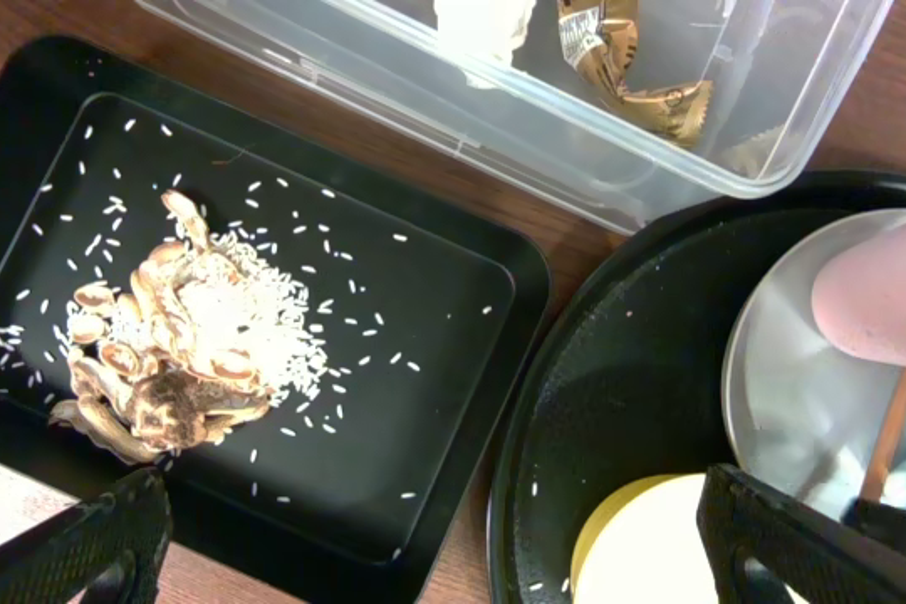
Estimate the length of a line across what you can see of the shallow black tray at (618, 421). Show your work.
Actual span ≈ 26.6 cm
Edge pixels: (489, 570), (828, 174)
Span in the image = sqrt((828 - 489)^2 + (570 - 174)^2) = 521 px
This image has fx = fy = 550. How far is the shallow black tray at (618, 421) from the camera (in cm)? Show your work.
Distance from the camera = focal length * actual span / span in the image = 550 * 26.6 / 521 = 28.1 cm
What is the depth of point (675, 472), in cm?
28.4
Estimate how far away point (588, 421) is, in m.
0.284
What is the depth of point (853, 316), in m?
0.255
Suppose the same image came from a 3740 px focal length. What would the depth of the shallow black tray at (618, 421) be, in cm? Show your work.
Distance from the camera = focal length * actual span / span in the image = 3740 * 26.6 / 521 = 190.9 cm
